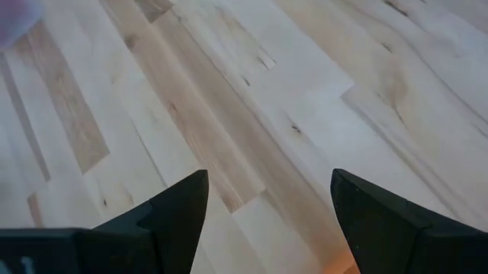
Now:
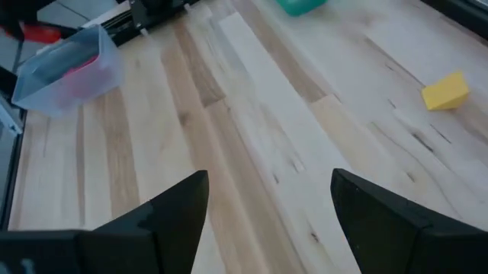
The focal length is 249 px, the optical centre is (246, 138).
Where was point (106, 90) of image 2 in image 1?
[26, 29]
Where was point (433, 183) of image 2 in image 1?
[410, 49]
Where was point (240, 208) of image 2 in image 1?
[214, 121]
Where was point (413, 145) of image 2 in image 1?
[387, 14]
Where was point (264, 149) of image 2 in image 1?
[228, 54]
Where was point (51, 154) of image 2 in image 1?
out of view
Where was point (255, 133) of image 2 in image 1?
[215, 39]
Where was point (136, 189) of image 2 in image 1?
[96, 130]
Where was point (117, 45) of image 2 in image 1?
out of view
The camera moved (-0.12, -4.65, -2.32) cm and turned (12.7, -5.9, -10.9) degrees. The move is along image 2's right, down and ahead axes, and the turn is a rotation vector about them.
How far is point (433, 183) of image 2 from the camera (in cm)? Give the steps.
Same point in image 1: (410, 49)
Lens distortion: small
Without the rotation = (410, 49) rotated by (-12.7, 5.9, 10.9) degrees = (451, 138)
Shift in y = 138 - 183 = -45 px
Pixels from centre = 138 - 138 = 0 px
Depth = (focal length · move down - pixels from centre · move ahead) / shift = (249 · (-4.65) - 0 · (-2.32)) / (-45) = (-1157.85 - 0) / (-45) = -1157.85 / (-45) = 25.7 cm
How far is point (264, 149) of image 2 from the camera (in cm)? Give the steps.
Same point in image 1: (228, 54)
Lens distortion: small
Without the rotation = (228, 54) rotated by (-12.7, 5.9, 10.9) degrees = (264, 112)
Shift in y = 112 - 149 = -37 px
Pixels from centre = 112 - 138 = -26 px
Depth = (focal length · move down - pixels from centre · move ahead) / shift = (249 · (-4.65) - (-26) · (-2.32)) / (-37) = (-1157.85 - 60.32) / (-37) = -1218.17 / (-37) = 32.9 cm
